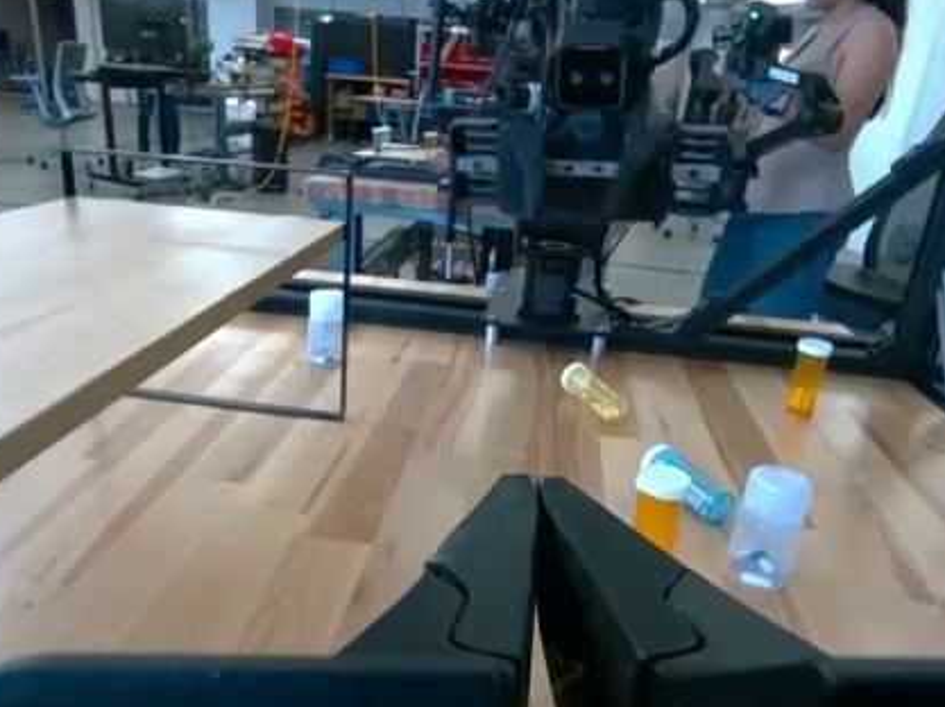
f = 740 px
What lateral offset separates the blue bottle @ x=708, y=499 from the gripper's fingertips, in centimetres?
13 cm to the right, more or less.
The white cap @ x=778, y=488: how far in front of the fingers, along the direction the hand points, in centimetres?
Around 24 cm forward.
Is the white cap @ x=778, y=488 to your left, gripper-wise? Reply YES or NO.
NO
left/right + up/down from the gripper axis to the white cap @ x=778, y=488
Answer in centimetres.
You'd move 14 cm to the right and 12 cm down.
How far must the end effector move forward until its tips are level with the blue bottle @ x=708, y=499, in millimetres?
Approximately 307 mm.
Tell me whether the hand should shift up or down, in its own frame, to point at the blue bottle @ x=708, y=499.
Shift down.
